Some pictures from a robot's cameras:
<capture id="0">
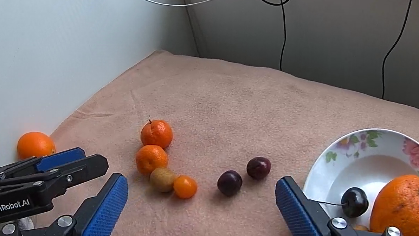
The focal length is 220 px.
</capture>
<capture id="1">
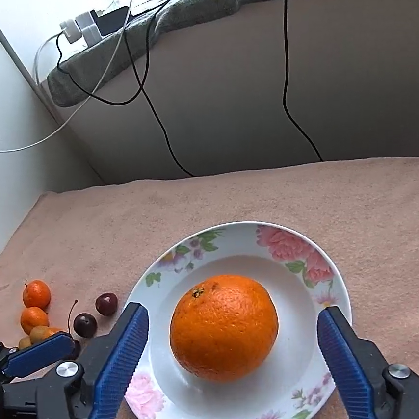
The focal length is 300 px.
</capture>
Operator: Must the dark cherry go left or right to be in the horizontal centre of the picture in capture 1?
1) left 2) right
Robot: 2)
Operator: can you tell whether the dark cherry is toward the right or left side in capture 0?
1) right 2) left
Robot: 1)
